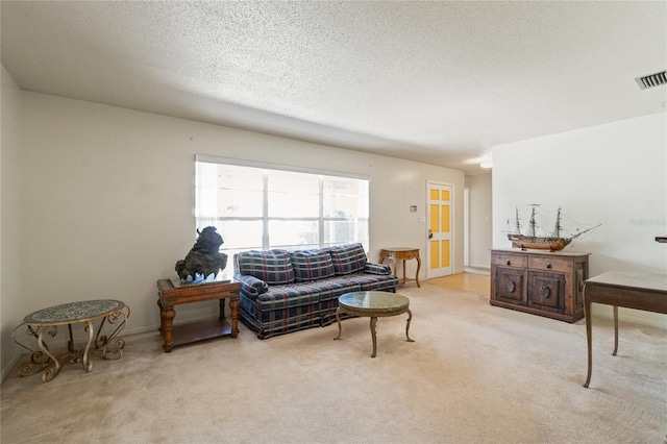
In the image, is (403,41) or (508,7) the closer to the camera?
(508,7)

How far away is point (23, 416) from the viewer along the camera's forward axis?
6.10ft

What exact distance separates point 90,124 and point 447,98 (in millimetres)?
3726

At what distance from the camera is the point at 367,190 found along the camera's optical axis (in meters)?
5.30

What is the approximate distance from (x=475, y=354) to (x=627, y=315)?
2.63 metres

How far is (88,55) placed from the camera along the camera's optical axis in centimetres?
221

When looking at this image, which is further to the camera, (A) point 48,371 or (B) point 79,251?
(B) point 79,251

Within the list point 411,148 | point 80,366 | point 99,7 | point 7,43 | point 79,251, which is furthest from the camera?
point 411,148

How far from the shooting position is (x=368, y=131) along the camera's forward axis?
4.11 m

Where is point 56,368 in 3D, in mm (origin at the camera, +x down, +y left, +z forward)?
(1182, 2234, 2355)

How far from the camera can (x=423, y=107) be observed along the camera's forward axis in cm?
325

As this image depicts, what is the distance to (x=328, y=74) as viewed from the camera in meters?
2.51

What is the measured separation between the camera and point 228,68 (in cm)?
239

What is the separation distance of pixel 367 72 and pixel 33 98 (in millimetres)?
3199

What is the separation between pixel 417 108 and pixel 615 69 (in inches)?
65.0

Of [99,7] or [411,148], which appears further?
[411,148]

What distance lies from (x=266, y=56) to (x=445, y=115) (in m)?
2.22

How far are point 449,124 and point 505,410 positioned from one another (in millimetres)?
3155

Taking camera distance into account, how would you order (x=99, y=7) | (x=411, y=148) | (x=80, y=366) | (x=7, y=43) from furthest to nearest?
(x=411, y=148), (x=80, y=366), (x=7, y=43), (x=99, y=7)

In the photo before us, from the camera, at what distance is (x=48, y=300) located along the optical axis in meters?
2.88

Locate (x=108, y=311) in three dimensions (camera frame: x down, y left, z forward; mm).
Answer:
(767, 1932, 2510)

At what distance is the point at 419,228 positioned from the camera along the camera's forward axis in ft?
19.9

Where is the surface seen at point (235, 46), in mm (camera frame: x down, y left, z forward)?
(-1257, 705, 2088)
